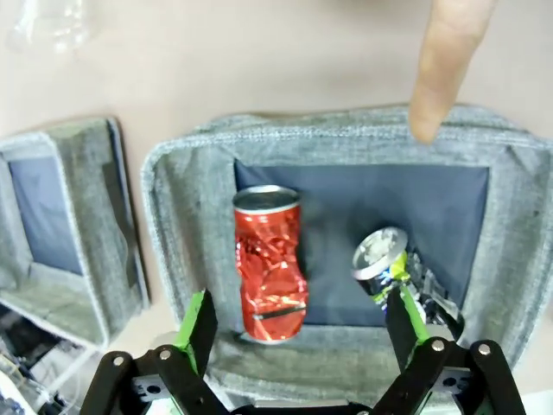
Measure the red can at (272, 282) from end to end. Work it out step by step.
True span: about 13.0 cm
Edge pixels: (263, 186), (278, 341)
Span in pixels = sqrt((278 - 263)^2 + (341 - 186)^2) = 156 px
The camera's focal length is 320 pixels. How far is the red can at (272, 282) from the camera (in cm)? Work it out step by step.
Distance from the camera = focal length * true span / span in pixels = 320 * 13.0 / 156 = 26.7 cm
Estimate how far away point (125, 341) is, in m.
0.395
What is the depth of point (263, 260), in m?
0.234
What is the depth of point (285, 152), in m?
0.240
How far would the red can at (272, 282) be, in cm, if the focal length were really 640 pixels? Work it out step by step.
Distance from the camera = focal length * true span / span in pixels = 640 * 13.0 / 156 = 53.3 cm
